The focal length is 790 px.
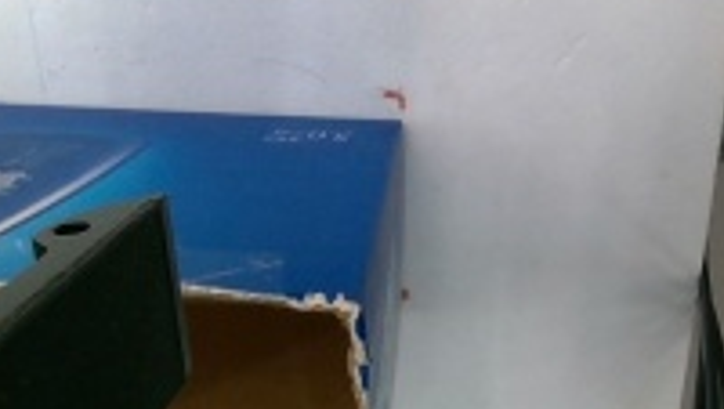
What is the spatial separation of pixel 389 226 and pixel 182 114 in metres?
0.12

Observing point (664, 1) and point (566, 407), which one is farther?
point (566, 407)

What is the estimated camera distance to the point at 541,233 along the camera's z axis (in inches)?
14.20

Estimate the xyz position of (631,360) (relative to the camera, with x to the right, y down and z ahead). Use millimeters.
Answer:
(136, 79, 380)

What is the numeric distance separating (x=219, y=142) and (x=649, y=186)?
0.19 m

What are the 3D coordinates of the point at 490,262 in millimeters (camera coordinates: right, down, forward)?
(62, 28, 369)

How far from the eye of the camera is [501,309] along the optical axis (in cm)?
37.8

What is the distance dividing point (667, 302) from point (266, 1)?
231 mm

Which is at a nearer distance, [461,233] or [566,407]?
[461,233]

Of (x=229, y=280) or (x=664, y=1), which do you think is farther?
(x=664, y=1)

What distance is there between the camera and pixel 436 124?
0.35 meters

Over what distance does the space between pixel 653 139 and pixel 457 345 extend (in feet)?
0.45

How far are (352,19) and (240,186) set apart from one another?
10.3cm

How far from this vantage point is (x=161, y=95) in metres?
0.36

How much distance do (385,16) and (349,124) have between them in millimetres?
48

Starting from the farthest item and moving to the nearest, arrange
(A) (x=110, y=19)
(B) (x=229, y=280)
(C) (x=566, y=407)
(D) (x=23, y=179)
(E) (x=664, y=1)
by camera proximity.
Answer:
(C) (x=566, y=407) > (A) (x=110, y=19) > (E) (x=664, y=1) > (D) (x=23, y=179) > (B) (x=229, y=280)

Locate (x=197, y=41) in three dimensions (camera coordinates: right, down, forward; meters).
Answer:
(-0.068, -0.069, 0.347)

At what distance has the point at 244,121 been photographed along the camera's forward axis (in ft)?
1.14

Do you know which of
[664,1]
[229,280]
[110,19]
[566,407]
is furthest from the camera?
[566,407]

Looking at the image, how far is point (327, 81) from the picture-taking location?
0.35 m

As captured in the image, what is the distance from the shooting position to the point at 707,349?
13.70 inches

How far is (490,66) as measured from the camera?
1.100ft

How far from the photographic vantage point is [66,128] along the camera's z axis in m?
0.33
